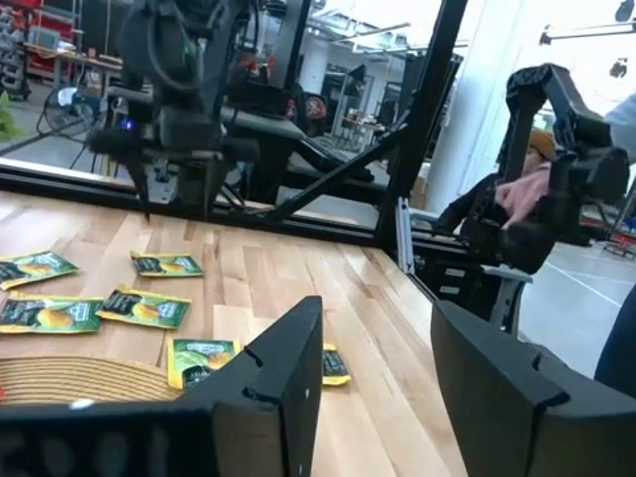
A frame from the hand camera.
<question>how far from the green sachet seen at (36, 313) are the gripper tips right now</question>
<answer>16.0 inches</answer>
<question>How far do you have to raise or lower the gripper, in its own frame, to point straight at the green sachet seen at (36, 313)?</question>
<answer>5.4 inches down</answer>
